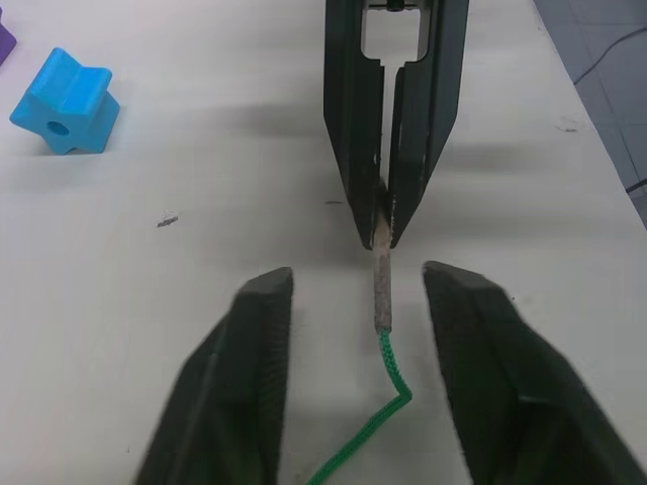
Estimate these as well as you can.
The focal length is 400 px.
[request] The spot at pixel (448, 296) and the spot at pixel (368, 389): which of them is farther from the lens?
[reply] the spot at pixel (368, 389)
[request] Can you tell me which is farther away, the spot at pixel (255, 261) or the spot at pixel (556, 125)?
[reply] the spot at pixel (556, 125)
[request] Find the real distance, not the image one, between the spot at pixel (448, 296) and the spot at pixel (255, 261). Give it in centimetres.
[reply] 7.0cm
